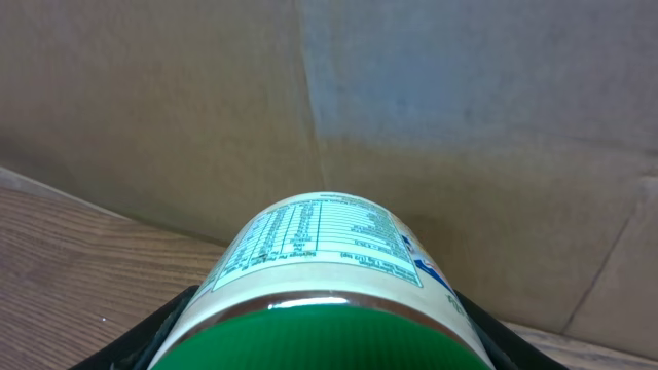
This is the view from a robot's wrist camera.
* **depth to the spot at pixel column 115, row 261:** 0.29 meters
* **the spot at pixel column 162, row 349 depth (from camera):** 0.06 meters
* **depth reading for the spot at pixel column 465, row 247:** 0.18 meters
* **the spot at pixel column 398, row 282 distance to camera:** 0.07 meters
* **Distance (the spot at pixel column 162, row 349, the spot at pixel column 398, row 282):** 0.05 meters
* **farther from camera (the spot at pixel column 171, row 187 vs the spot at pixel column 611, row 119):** the spot at pixel column 171, row 187
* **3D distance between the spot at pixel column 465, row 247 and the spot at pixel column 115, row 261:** 0.28 meters
